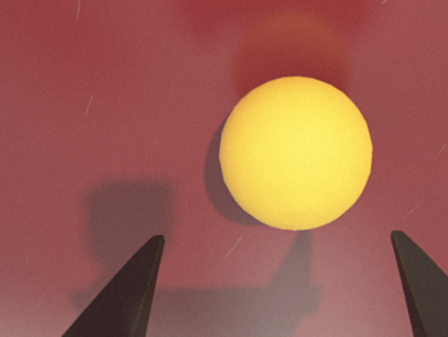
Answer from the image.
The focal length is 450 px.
For the fingers to line up with point (141,130), the hand should shift 6 cm left.
I need to move sideways to line up with point (39,142), and the move is 10 cm left.
